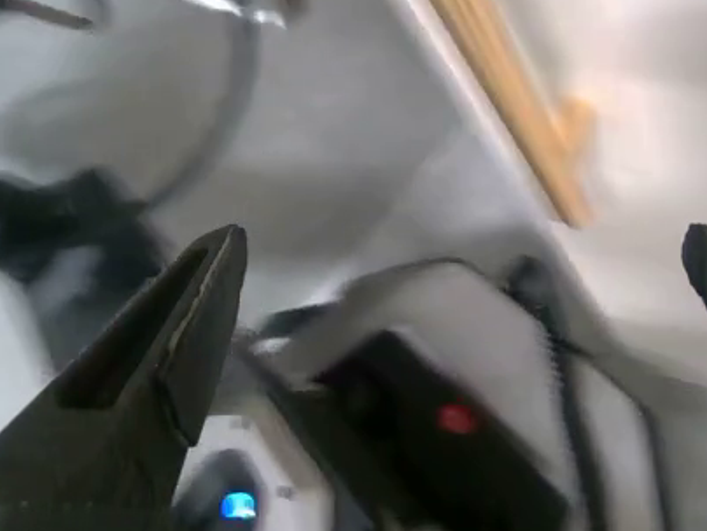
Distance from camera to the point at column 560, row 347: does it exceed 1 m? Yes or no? no
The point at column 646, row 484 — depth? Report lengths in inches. 22.2 in
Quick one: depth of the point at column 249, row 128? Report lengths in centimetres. 76.5 cm
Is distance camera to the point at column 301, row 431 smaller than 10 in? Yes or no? no
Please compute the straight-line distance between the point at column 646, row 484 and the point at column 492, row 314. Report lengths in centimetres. 23.9 cm
